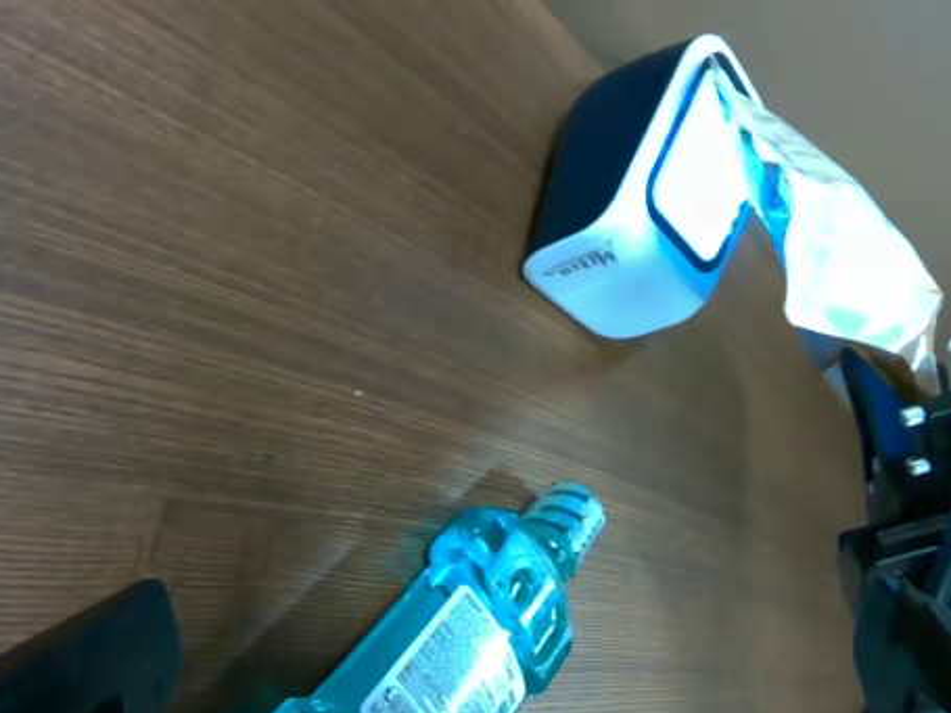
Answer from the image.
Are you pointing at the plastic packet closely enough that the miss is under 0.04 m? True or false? False.
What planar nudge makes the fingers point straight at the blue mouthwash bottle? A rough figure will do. 0.02 m to the left, 0.11 m down.
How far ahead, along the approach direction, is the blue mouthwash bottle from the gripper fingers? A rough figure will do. Around 0.10 m.
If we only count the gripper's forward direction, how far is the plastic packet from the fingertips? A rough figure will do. Around 0.12 m.
